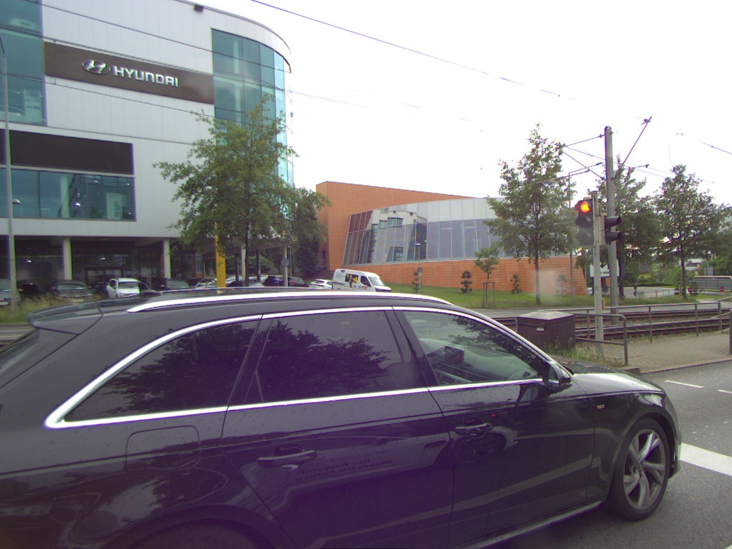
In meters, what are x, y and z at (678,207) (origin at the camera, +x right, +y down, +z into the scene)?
(32.13, -6.60, 46.20)

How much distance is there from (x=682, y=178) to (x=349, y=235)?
40788mm

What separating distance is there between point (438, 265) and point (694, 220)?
87.3 ft

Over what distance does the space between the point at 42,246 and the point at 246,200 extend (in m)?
31.7

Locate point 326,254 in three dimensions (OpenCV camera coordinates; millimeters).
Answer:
(-5509, -2645, 63316)

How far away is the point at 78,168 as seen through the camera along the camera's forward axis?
29499 mm

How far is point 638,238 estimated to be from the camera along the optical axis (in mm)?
40739

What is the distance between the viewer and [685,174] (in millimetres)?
48570

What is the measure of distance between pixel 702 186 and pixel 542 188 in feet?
81.8

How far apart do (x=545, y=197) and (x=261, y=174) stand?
76.4 ft

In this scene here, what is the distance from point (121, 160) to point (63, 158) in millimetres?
3257

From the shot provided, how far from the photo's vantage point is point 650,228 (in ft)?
136

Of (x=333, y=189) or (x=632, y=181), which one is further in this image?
(x=333, y=189)

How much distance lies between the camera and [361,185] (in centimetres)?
6691

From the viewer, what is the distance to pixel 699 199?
1869 inches

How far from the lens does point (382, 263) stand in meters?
57.4

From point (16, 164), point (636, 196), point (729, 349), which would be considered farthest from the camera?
point (636, 196)

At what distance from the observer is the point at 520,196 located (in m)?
36.3

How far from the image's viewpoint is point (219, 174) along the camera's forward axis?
77.2 feet

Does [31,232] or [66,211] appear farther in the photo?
[31,232]

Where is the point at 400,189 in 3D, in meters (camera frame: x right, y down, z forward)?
(5.46, -12.97, 71.39)

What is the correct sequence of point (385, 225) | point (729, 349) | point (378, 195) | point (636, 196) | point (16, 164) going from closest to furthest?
point (729, 349) < point (16, 164) < point (636, 196) < point (385, 225) < point (378, 195)
